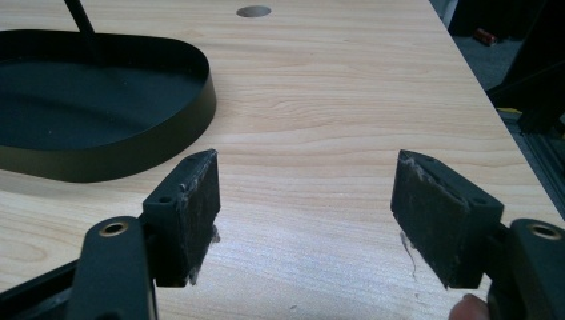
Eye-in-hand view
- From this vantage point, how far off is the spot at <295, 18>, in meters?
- ~0.388 m
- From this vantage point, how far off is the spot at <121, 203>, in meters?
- ~0.175 m
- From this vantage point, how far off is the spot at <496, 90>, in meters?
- ~1.179 m
